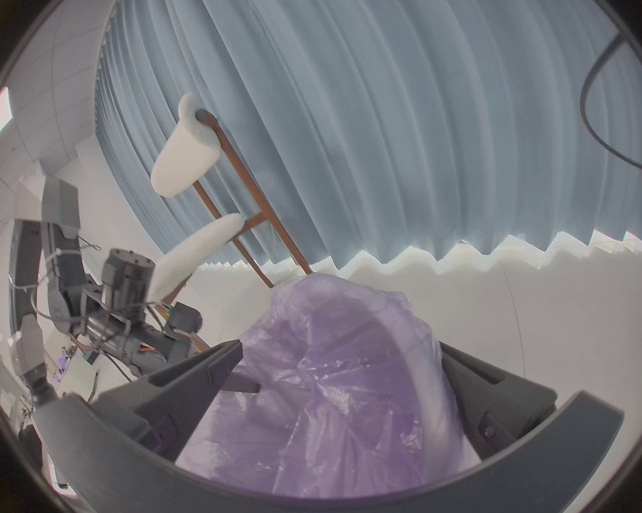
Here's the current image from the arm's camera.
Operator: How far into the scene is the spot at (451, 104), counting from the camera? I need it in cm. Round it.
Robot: 31 cm
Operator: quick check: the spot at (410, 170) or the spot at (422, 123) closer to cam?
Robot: the spot at (422, 123)
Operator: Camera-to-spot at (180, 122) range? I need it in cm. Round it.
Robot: 28 cm
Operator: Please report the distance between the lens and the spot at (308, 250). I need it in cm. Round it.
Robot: 86 cm
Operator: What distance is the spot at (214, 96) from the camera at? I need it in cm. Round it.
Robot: 49 cm
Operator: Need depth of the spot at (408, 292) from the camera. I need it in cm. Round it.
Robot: 57 cm
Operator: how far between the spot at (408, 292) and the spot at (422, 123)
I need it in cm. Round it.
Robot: 50 cm
